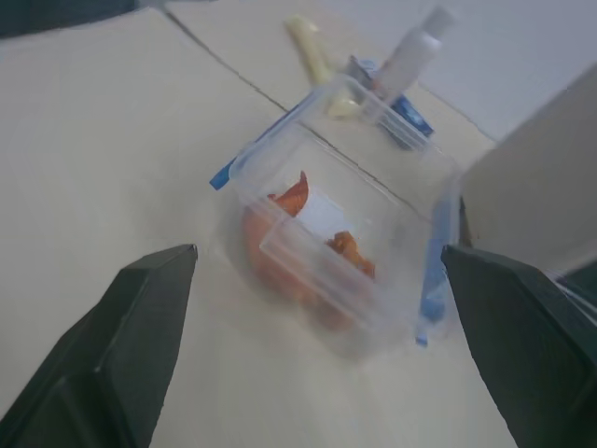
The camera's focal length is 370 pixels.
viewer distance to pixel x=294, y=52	47.3 cm
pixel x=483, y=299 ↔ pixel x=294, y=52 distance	46.2 cm
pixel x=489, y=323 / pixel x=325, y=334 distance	15.8 cm
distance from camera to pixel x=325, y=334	22.8 cm
